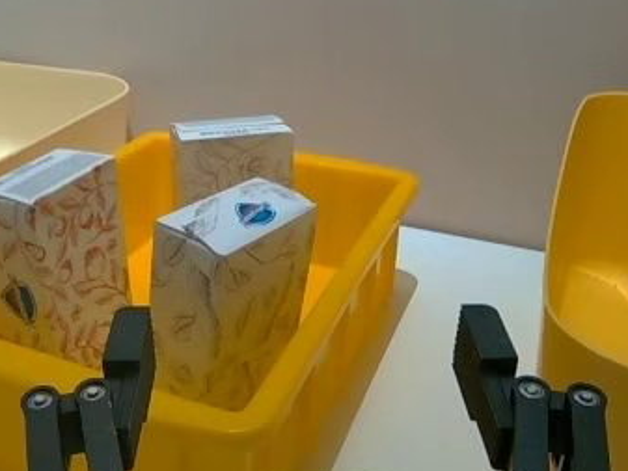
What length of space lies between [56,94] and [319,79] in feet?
0.725

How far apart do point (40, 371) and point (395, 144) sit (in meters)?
0.324

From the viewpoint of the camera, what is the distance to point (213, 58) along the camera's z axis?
528 mm

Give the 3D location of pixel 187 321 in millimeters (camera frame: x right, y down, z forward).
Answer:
(-49, 33, 285)

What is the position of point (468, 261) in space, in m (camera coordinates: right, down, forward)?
(0.100, 0.016, 0.488)

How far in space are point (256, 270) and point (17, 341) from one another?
0.123 meters

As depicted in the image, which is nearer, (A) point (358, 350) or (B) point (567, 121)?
(A) point (358, 350)

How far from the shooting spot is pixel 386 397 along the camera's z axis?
36.3cm

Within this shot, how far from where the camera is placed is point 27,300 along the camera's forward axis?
12.29 inches

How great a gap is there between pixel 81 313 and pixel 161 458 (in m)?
0.110

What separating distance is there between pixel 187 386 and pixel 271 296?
0.163ft

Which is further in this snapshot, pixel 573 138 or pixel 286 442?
pixel 573 138

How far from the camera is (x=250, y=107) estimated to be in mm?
536

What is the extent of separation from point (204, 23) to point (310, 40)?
82mm

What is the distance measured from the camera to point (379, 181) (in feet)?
1.392

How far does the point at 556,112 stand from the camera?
0.469 meters

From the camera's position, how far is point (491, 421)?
0.153 metres

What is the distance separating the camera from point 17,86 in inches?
22.88

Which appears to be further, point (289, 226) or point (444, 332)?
point (444, 332)

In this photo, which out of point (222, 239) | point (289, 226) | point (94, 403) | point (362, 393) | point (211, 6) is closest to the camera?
point (94, 403)

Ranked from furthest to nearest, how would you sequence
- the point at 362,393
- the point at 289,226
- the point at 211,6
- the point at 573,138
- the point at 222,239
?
the point at 211,6, the point at 573,138, the point at 362,393, the point at 289,226, the point at 222,239

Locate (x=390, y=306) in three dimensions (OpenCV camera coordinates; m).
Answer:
(0.044, 0.040, 0.433)

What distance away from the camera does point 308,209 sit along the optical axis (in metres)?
0.302
